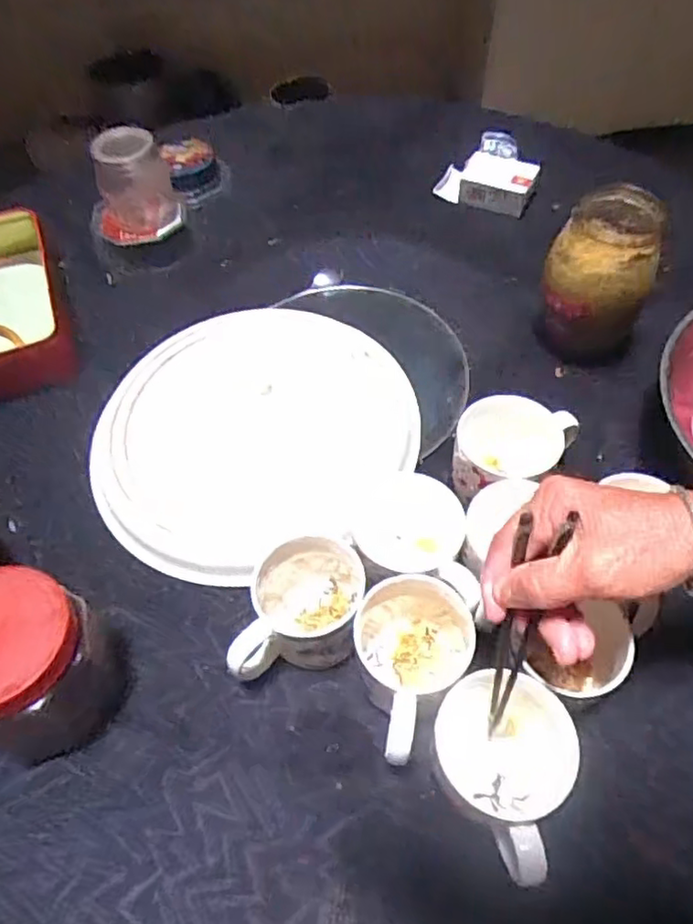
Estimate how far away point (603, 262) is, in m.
0.586
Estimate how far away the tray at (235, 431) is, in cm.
60.7
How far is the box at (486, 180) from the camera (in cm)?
83.9
